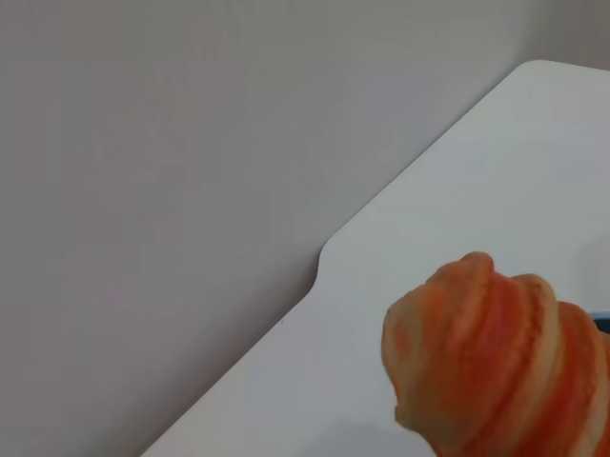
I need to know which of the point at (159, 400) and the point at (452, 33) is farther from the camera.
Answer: The point at (452, 33)
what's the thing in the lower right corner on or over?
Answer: it's over a plain white surface.
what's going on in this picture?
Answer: a close-up of a lumpy orange and cream striped thing, a bit like a croissant, over a white surface with a plain grey background.
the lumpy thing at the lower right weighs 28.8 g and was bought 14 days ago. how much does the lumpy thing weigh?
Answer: it weighs 28.8 g.
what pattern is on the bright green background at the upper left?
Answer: the background there isn't bright green, it's plain grey with no pattern.
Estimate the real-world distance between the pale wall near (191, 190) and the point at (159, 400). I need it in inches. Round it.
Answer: About 6 inches
